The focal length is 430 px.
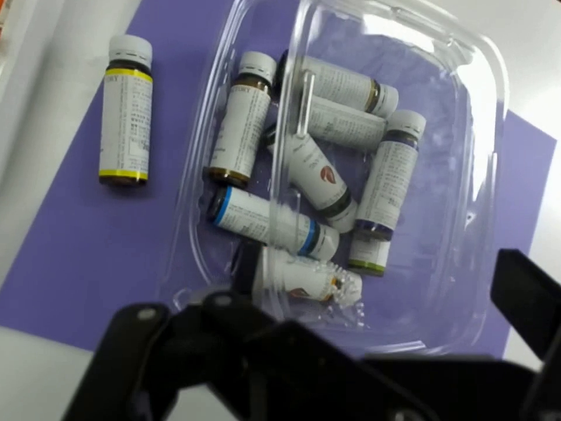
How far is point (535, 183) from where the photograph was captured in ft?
1.10

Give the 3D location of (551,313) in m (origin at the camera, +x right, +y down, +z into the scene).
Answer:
(0.080, 0.030, 0.122)

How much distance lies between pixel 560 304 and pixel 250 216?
0.16 meters

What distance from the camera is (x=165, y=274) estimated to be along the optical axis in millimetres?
247

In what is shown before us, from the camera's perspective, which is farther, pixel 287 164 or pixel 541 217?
pixel 541 217

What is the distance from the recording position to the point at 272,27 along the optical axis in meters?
0.28

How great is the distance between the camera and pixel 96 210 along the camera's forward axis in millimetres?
239

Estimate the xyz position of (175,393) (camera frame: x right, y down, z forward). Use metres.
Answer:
(-0.027, 0.048, 0.113)

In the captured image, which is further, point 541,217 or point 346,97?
point 541,217

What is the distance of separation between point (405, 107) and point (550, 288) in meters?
0.20

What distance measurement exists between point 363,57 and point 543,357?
0.23 metres

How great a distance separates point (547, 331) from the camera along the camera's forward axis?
12.4 cm

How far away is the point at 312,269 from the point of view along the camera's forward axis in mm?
251

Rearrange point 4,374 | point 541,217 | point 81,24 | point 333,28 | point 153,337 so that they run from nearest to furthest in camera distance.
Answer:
point 153,337 < point 4,374 < point 81,24 < point 333,28 < point 541,217

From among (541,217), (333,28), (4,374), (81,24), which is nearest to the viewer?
(4,374)

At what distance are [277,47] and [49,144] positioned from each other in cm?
14.5

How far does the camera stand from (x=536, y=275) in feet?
0.43

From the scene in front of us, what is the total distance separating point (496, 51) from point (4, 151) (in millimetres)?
340

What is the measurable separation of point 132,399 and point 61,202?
0.593ft

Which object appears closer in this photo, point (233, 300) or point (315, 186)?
point (233, 300)

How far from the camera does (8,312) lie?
0.23m

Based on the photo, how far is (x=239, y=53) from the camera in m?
0.27

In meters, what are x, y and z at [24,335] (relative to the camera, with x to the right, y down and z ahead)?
(-0.131, 0.064, 0.226)
